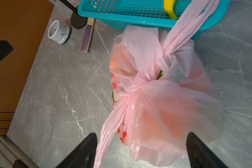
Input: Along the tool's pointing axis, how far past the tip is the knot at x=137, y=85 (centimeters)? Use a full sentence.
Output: The approach-axis offset between the TCP and the knot at x=137, y=85 is 5.6 cm.
